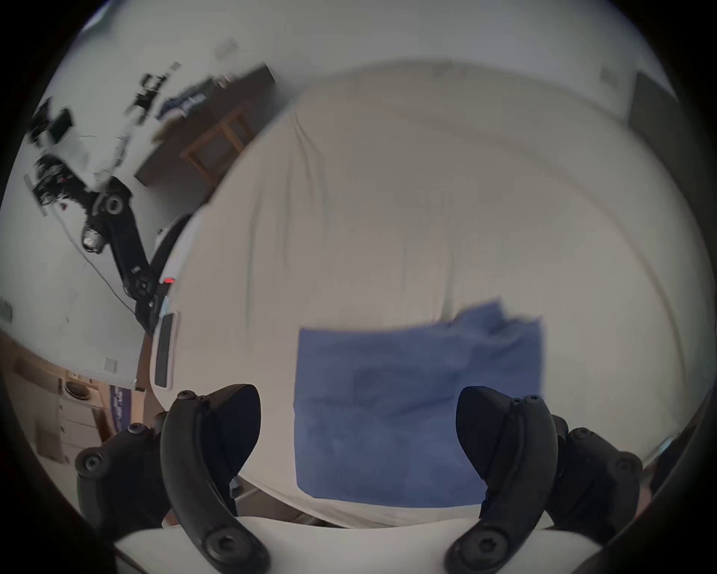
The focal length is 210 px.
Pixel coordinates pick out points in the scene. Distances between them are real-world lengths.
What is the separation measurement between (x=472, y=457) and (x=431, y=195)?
29.6cm

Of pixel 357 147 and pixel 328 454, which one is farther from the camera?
pixel 357 147

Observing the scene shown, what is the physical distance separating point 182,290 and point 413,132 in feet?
1.880

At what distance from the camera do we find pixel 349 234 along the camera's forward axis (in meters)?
0.277

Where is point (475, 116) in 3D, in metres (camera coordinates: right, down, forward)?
(0.278, -0.409, 0.345)

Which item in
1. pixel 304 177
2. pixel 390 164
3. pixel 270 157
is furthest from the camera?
pixel 270 157

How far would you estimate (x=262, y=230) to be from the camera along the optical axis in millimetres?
329

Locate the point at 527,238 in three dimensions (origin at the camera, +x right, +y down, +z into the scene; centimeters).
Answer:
(21.5, -6.3, 21.2)

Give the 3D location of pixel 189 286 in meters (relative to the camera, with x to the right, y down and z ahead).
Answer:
(-0.334, -0.004, 0.334)

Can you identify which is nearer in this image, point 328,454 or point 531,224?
point 328,454

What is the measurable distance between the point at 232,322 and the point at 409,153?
1.311ft

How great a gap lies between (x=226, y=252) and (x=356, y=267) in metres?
0.255

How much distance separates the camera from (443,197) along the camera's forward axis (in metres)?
0.266

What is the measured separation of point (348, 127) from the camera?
41.5cm

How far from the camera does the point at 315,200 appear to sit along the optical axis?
1.060 ft

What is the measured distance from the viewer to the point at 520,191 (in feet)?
0.788

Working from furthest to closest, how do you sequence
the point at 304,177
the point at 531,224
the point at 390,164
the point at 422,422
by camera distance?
the point at 304,177 → the point at 390,164 → the point at 531,224 → the point at 422,422

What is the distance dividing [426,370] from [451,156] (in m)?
0.336

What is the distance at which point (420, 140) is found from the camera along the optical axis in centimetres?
33.3

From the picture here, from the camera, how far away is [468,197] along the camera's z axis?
0.840 ft

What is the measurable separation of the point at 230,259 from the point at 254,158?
36.6 cm

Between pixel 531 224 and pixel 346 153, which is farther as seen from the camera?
pixel 346 153

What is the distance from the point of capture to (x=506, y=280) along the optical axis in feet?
0.662
